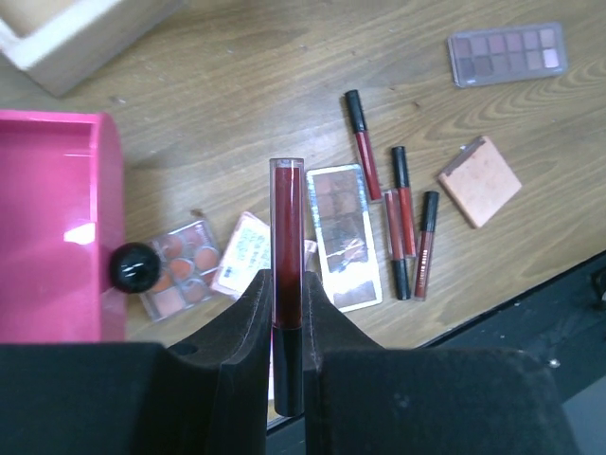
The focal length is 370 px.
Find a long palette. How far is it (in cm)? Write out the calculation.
Location: (343, 238)
Opposite edges: (333, 167), (355, 309)
Size in pixels = √((355 − 333)² + (309 − 167)²) = 144 px
Physical size ≈ 12.9 cm
Distance from the camera = focal length × physical size ÷ size in pixels = 370 × 12.9 ÷ 144 = 33.1 cm
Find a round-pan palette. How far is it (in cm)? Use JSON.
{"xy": [181, 270], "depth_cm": 30.4}
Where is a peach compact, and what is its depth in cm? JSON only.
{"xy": [478, 181], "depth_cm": 35.9}
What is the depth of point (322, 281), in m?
0.332
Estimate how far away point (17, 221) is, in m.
0.218
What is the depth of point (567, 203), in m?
0.396
